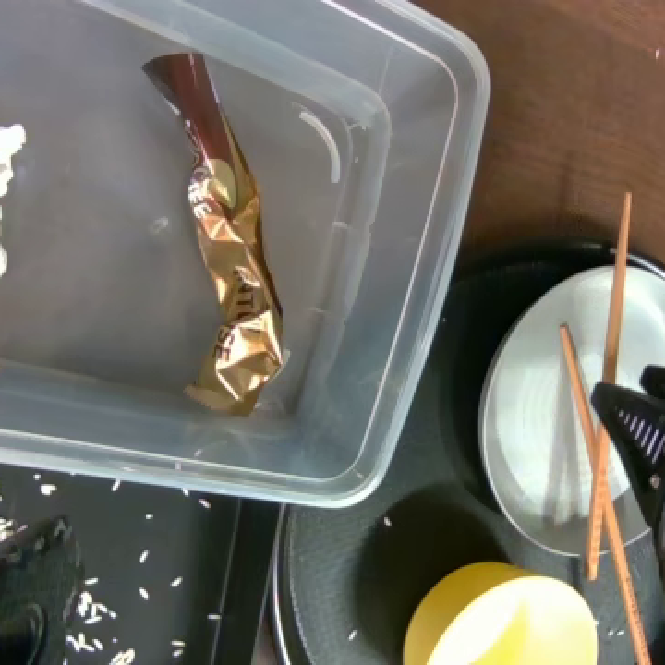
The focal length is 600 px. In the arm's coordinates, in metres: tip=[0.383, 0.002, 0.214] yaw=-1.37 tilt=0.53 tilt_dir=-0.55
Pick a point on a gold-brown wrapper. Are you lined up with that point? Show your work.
Gold-brown wrapper: at (246, 361)
Where the gripper would land: (215, 374)
Offset right in the image ≈ 0.014 m
Offset up in the image ≈ 0.006 m
Image right, in the arm's axes = (cos(yaw), sin(yaw)) = (cos(-1.37), sin(-1.37)) = (0.199, -0.980)
Image up, in the arm's axes = (-sin(yaw), cos(yaw)) = (0.980, 0.199)
Move = offset right · image right + offset up · image up = 0.014 · (0.199, -0.980) + 0.006 · (0.980, 0.199) = (0.009, -0.013) m
New position = tip + move = (0.383, 0.002) + (0.009, -0.013) = (0.392, -0.011) m
Distance to move = √(0.009² + (-0.013)²) = 0.016 m
Lined up (within 0.02 m)? 0.016 < 0.02, so yes
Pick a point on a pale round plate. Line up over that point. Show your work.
Pale round plate: at (542, 477)
Where the gripper would land: (215, 374)
Offset right in the image ≈ 0.207 m
Offset up in the image ≈ -0.080 m
Image right, in the arm's axes = (cos(yaw), sin(yaw)) = (cos(-1.37), sin(-1.37)) = (0.199, -0.980)
Image up, in the arm's axes = (-sin(yaw), cos(yaw)) = (0.980, 0.199)
Move = offset right · image right + offset up · image up = 0.207 · (0.199, -0.980) + (-0.080) · (0.980, 0.199) = (-0.037, -0.219) m
New position = tip + move = (0.383, 0.002) + (-0.037, -0.219) = (0.346, -0.217) m
Distance to move = √((-0.037)² + (-0.219)²) = 0.222 m
Lined up already (within 0.02 m)? 0.222 ≥ 0.02, so no
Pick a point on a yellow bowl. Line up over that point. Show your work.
Yellow bowl: at (542, 612)
Where the gripper would land: (215, 374)
Offset right in the image ≈ 0.195 m
Offset up in the image ≈ -0.158 m
Image right, in the arm's axes = (cos(yaw), sin(yaw)) = (cos(-1.37), sin(-1.37)) = (0.199, -0.980)
Image up, in the arm's axes = (-sin(yaw), cos(yaw)) = (0.980, 0.199)
Move = offset right · image right + offset up · image up = 0.195 · (0.199, -0.980) + (-0.158) · (0.980, 0.199) = (-0.116, -0.223) m
New position = tip + move = (0.383, 0.002) + (-0.116, -0.223) = (0.267, -0.221) m
Distance to move = √((-0.116)² + (-0.223)²) = 0.251 m
Lined up already (within 0.02 m)? 0.251 ≥ 0.02, so no
